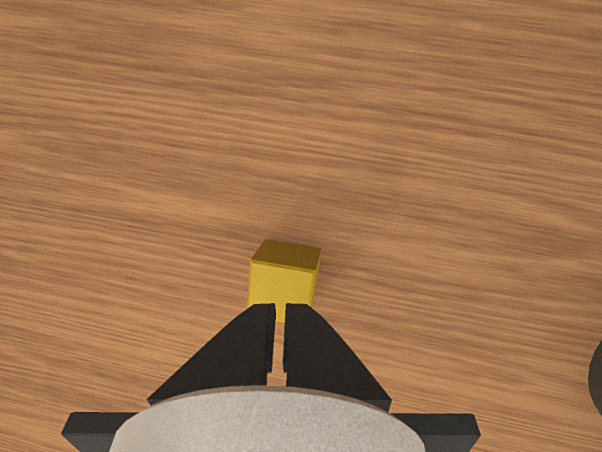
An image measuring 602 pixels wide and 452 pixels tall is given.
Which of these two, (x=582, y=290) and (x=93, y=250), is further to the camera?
(x=93, y=250)

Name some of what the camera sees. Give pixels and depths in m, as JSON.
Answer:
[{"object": "cube", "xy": [283, 275], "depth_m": 0.186}]

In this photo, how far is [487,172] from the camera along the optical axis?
0.620 feet

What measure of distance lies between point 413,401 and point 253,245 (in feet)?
0.472

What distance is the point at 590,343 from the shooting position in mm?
208

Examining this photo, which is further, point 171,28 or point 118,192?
point 118,192

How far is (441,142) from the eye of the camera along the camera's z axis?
188 mm

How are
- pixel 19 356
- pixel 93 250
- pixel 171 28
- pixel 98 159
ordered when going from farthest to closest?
pixel 19 356 → pixel 93 250 → pixel 98 159 → pixel 171 28

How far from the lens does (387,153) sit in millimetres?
193

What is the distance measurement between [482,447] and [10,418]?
36.0cm

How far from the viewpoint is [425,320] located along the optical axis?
0.719 feet

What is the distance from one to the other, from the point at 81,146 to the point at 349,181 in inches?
6.24

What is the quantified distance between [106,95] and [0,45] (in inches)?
2.59

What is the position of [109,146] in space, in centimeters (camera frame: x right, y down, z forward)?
(-11.2, -4.7, 21.5)

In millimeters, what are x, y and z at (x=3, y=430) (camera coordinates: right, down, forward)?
(-247, 170, 306)

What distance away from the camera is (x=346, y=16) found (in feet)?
0.580

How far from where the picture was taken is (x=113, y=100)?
0.206 metres

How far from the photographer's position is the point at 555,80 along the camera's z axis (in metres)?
0.172
